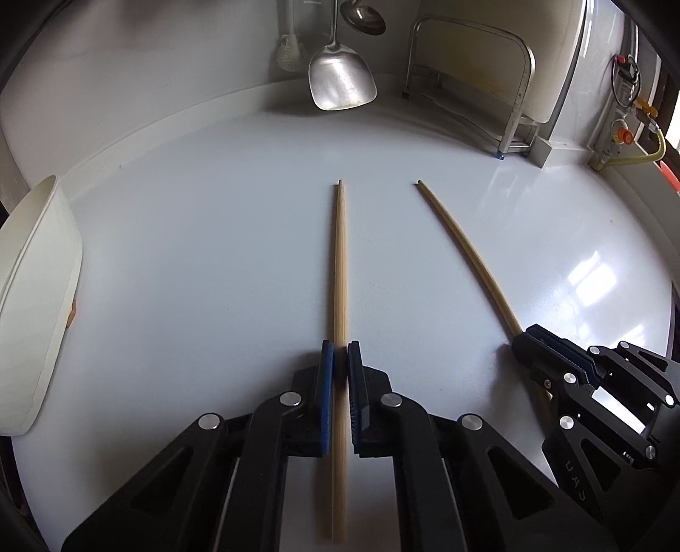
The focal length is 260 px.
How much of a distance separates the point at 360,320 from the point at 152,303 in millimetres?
136

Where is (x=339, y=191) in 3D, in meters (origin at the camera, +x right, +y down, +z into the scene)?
(-0.001, -0.071, 0.192)

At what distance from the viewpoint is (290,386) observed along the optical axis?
0.120 m

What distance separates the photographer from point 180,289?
0.147 meters

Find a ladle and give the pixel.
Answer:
(364,16)

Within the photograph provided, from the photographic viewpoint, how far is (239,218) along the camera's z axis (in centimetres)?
18.0

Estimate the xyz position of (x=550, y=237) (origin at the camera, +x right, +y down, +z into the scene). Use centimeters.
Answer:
(19.7, -4.3, 18.4)

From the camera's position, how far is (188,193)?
0.657 feet

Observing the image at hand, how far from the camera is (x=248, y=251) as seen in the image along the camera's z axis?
0.164 metres

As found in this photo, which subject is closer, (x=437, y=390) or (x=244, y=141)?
(x=437, y=390)

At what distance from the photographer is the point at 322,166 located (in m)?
0.218

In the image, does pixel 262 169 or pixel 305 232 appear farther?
pixel 262 169

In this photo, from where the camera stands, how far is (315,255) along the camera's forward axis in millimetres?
163

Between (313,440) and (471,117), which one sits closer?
(313,440)

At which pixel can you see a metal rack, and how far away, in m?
[480,85], 0.240 m

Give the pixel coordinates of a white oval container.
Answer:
(33, 306)

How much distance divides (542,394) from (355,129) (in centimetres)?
30.5

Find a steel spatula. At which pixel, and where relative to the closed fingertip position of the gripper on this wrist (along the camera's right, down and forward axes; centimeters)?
(340, 80), offset (0.0, -28.7, 12.3)

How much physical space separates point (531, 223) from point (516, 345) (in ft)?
0.450

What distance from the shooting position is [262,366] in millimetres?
125
